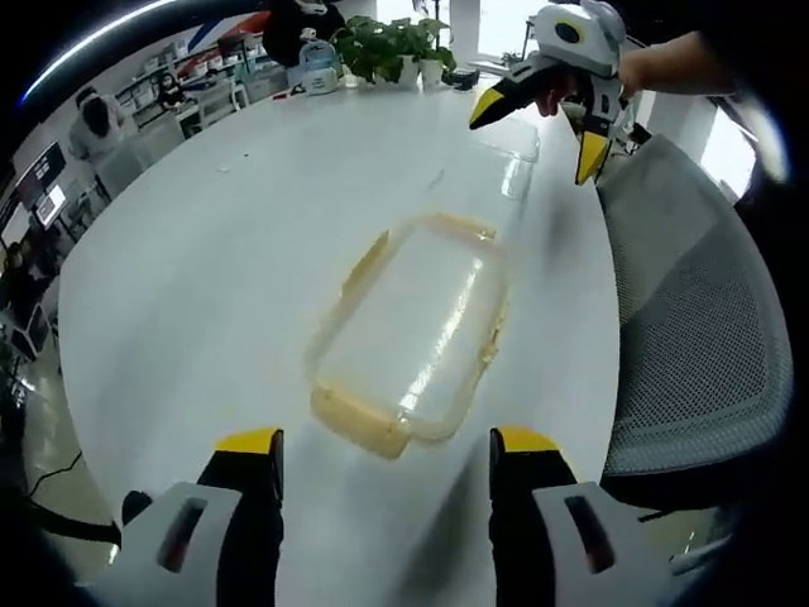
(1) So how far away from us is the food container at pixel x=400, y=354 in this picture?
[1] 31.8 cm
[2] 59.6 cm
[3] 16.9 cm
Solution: [3] 16.9 cm
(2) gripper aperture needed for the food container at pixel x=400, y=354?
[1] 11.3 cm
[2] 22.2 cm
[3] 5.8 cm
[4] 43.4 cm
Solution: [1] 11.3 cm
